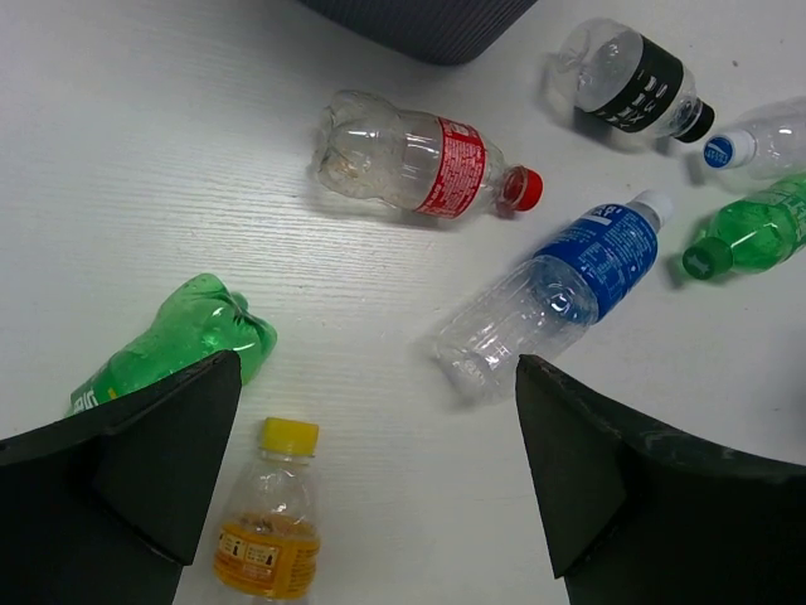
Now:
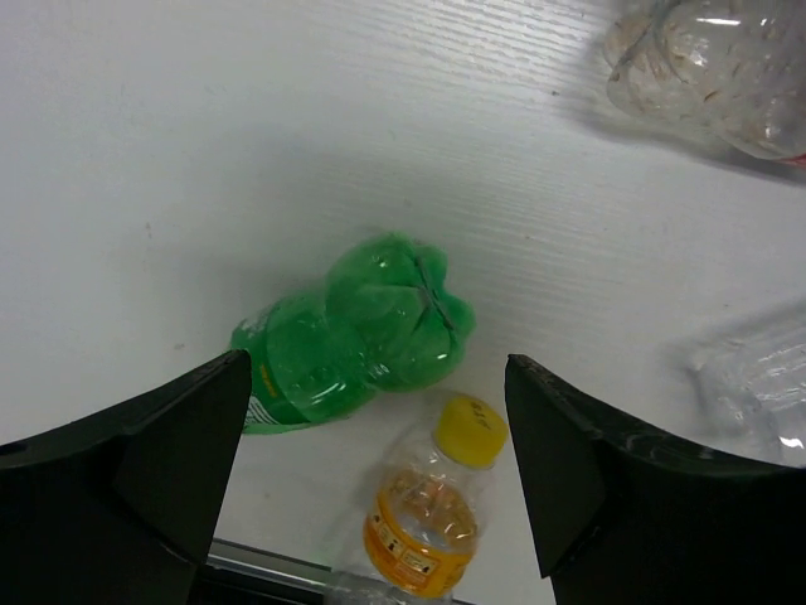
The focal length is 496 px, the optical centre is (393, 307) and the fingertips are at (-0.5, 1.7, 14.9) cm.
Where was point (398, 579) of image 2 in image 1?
[249, 582]
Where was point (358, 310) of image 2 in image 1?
[194, 313]
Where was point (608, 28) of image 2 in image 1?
[312, 157]
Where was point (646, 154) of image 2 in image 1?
[357, 225]
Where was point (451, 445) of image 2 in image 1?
[276, 440]
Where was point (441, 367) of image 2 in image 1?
[252, 353]
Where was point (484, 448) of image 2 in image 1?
[301, 435]
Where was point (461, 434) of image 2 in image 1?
[282, 429]
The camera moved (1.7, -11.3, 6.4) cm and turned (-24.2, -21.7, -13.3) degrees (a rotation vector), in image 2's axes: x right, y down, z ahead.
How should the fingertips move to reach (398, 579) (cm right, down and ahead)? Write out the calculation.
Match in image 1: (249, 582)
Lens distortion: small
With the camera's turn undone = (249, 582) rotated by (24.2, 21.7, 13.3) degrees = (419, 329)
Disparity in y = 329 - 579 = -250 px
Pixels from centre = 329 - 307 = 22 px
Depth = (focal length * move down - pixels from centre * move ahead) / disparity = (496 * (-11.3) - 22 * 6.4) / (-250) = (-5604.8 - 140.8) / (-250) = -5745.6 / (-250) = 23.0 cm
Right of the camera = (x - centre x) * depth / focal length = (398 - 393) * 23.0 / 496 = 0.2 cm
Down from the camera = (y - centre y) * depth / focal length = (579 - 307) * 23.0 / 496 = 12.6 cm
From the fingertips = (right, down, depth) - fingertips = (0.2, 12.6, 23.0) - (-0.5, 1.7, 14.9) = (0.7, 10.9, 8.1) cm
Would the fingertips close on that exact spot? no
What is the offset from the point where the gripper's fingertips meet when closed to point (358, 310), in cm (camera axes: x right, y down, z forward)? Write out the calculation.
Match in image 1: (194, 313)
Lens distortion: small
With the camera's turn undone = (194, 313) rotated by (24.2, 21.7, 13.3) degrees = (413, 72)
Disparity in y = 72 - 310 = -238 px
Pixels from centre = 72 - 307 = -235 px
Depth = (focal length * move down - pixels from centre * move ahead) / disparity = (496 * (-11.3) - (-235) * 6.4) / (-238) = (-5604.8 - (-1504)) / (-238) = -4100.8 / (-238) = 17.2 cm
Right of the camera = (x - centre x) * depth / focal length = (358 - 393) * 17.2 / 496 = -1.2 cm
Down from the camera = (y - centre y) * depth / focal length = (310 - 307) * 17.2 / 496 = 0.1 cm
From the fingertips = (right, down, depth) - fingertips = (-1.2, 0.1, 17.2) - (-0.5, 1.7, 14.9) = (-0.7, -1.6, 2.3) cm
Would the fingertips close on that exact spot? no
